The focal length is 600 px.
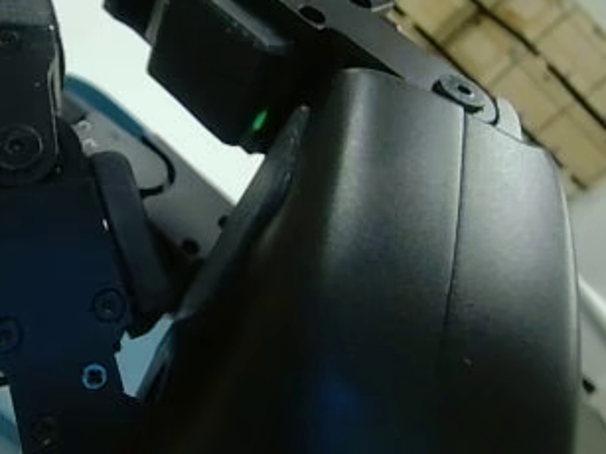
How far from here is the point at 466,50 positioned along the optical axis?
285.6cm

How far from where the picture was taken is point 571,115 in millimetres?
2893

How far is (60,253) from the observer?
71 millimetres

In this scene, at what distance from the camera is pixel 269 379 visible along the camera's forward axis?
0.182 feet

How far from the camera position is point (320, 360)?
55 mm

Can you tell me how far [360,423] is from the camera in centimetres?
5.4

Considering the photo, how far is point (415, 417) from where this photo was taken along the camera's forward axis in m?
0.056
